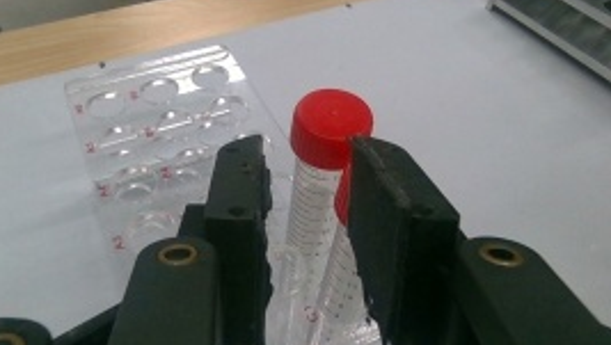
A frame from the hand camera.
Under 40 millimetres from the camera, the point at column 483, row 252?
No.
Which is the more distant of the point at column 1, row 67 and the point at column 51, row 195?
In terms of distance to the camera, between the point at column 1, row 67 and the point at column 51, row 195 the larger belongs to the point at column 1, row 67.
What's the camera's distance to the point at column 520, row 197?
The range from the camera to the point at column 520, row 197 is 287 millimetres.
Looking at this photo, is the point at column 67, row 60 farther from the camera than the point at column 548, row 142?
Yes.
How far into the scene is the point at column 413, row 259, counting from the camera?
In camera coordinates, the point at column 413, row 259 has a depth of 80 millimetres.
